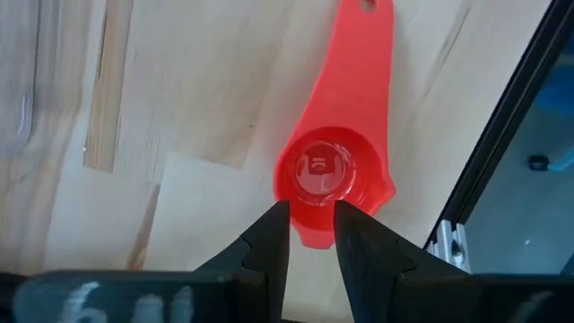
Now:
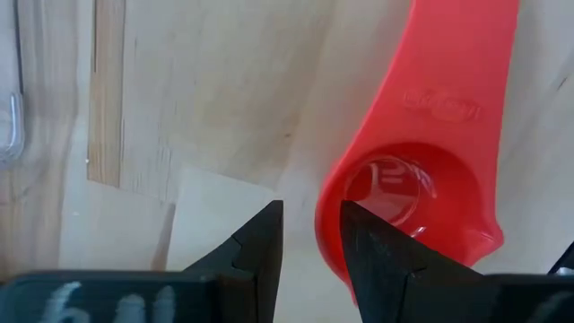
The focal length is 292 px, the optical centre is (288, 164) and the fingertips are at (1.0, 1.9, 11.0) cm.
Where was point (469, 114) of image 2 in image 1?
[369, 106]
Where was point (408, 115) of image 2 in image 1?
[331, 108]
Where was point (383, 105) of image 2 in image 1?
[315, 101]
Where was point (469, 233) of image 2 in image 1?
[374, 190]
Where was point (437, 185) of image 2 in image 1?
[352, 156]
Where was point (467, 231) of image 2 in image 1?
[373, 189]
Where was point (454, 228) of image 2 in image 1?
[364, 187]
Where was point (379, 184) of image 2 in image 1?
[313, 159]
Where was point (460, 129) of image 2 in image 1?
[364, 117]
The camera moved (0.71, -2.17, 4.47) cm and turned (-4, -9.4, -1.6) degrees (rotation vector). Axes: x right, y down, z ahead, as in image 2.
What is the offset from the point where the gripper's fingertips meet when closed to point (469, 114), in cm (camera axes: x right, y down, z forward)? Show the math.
Same point in image 1: (369, 106)
Lens distortion: small
Corrected for the turn = (369, 106) rotated by (4, 9.4, 1.6) degrees = (428, 83)
Shift in x = 428 - 469 = -41 px
Pixels from centre = 428 - 288 = 140 px
Depth = (focal length × move right - pixels from centre × move ahead) / shift = (292 × 0.71 - 140 × 4.47) / (-41) = (207.32 - 625.8) / (-41) = -418.48 / (-41) = 10.2 cm
Right of the camera = (x - centre x) × depth / focal length = (469 - 288) × 10.2 / 292 = 6.3 cm
Down from the camera = (y - centre y) × depth / focal length = (114 - 164) × 10.2 / 292 = -1.7 cm
Offset = (right, down, depth) - fingertips = (6.3, -1.7, 10.2) - (1.0, 1.9, 11.0) = (5.3, -3.6, -0.8) cm
Between the fingers? no
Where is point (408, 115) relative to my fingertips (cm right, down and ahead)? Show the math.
Same point in image 1: (331, 108)
Lens distortion: small
Corrected for the turn = (331, 108) rotated by (4, 9.4, 1.6) degrees = (385, 86)
Shift in y = 86 - 115 = -29 px
Pixels from centre = 86 - 164 = -78 px
Depth = (focal length × move down - pixels from centre × move ahead) / shift = (292 × (-2.17) - (-78) × 4.47) / (-29) = (-633.64 - (-348.66)) / (-29) = -284.98 / (-29) = 9.8 cm
Right of the camera = (x - centre x) × depth / focal length = (408 - 288) × 9.8 / 292 = 4.0 cm
Down from the camera = (y - centre y) × depth / focal length = (115 - 164) × 9.8 / 292 = -1.6 cm
Offset = (right, down, depth) - fingertips = (4.0, -1.6, 9.8) - (1.0, 1.9, 11.0) = (3.0, -3.5, -1.2) cm
Between the fingers? no
